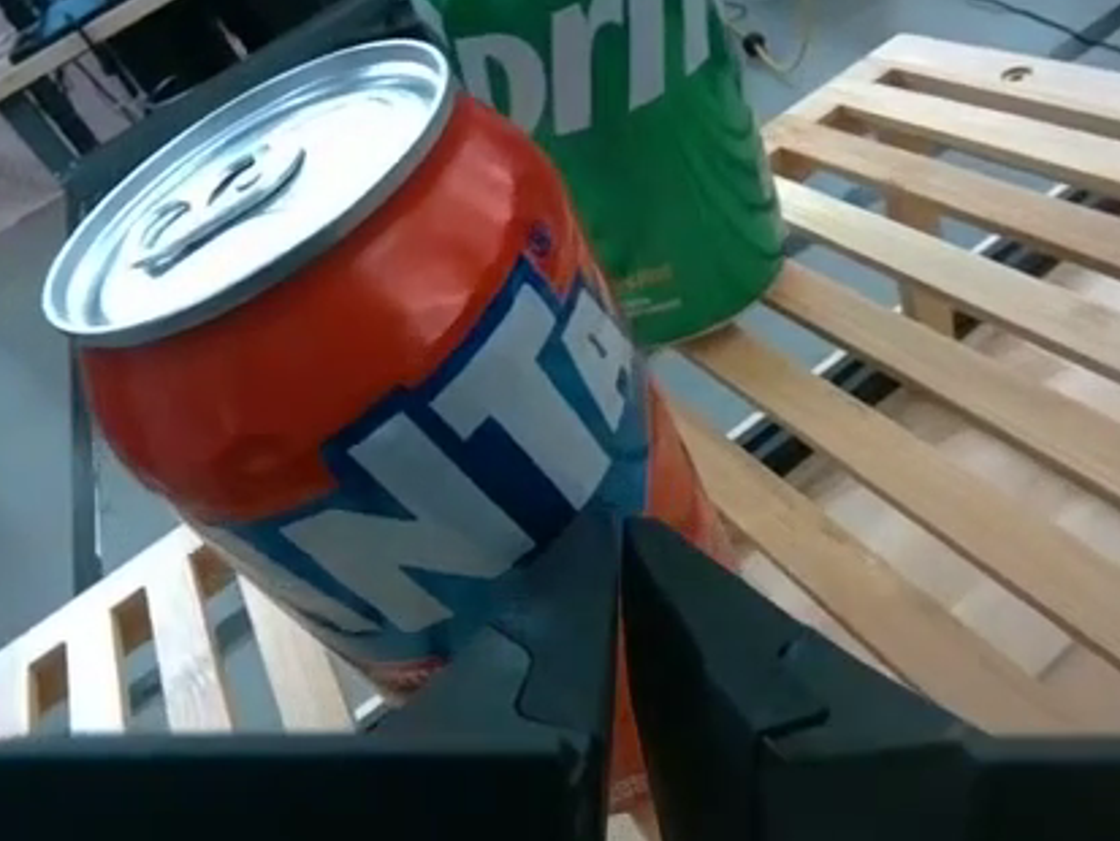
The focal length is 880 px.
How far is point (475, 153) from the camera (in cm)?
10.4
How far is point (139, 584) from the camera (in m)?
0.258
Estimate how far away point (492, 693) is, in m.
0.063
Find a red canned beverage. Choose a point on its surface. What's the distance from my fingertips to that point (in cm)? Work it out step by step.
Where the fingertips would meet: at (618, 552), depth ≈ 11.0 cm
Red canned beverage: at (370, 386), depth ≈ 9.4 cm
Forward = object depth − fingertip depth = 9.4 − 11.0 = -1.6 cm
Right of the fingertips ≈ -2.8 cm
Down from the fingertips ≈ -2.0 cm
Distance = √(forward² + right² + down²) = √((-1.6)² + (-2.8)² + (-2.0)²) = 3.8 cm
